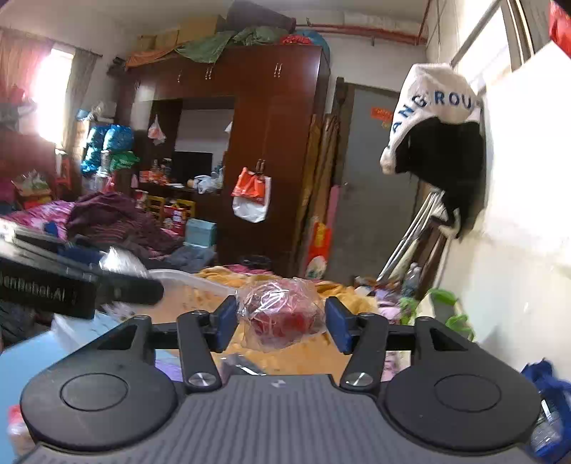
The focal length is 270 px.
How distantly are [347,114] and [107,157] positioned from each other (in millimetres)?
2699

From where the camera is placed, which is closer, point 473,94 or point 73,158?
point 473,94

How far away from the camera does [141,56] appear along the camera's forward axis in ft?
8.391

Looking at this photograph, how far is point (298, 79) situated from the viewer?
7.050 ft

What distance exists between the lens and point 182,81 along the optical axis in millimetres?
2475

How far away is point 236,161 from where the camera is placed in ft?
8.028

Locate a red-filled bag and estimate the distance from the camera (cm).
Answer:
(282, 316), 12.3 cm

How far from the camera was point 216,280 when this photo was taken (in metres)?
1.203

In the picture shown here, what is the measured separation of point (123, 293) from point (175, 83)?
126.47 inches

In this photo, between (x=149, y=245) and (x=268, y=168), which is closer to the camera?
(x=149, y=245)

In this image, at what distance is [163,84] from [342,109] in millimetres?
2098

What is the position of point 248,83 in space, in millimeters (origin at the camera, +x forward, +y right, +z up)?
(2277, -337, 1518)

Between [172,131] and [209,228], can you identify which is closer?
[209,228]

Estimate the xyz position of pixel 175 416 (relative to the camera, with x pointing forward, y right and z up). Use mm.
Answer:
(44, -23, -38)

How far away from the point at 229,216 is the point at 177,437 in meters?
2.564

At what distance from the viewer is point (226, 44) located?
7.367 ft

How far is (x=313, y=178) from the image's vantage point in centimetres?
254.5

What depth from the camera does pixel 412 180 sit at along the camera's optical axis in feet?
7.682
